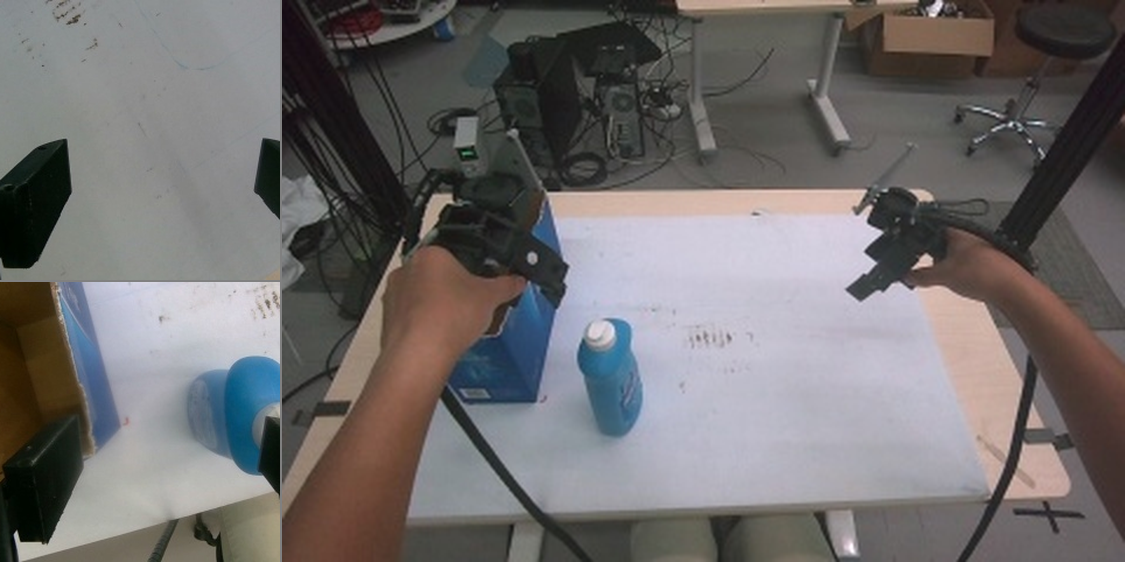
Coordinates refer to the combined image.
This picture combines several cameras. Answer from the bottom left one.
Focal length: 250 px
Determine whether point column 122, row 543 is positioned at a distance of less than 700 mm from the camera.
No
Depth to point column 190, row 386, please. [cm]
32.3 cm
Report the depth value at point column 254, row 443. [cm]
15.5 cm
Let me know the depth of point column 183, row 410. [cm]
32.7 cm
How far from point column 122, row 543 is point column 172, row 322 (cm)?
95.6 cm
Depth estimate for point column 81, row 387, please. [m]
0.162 m
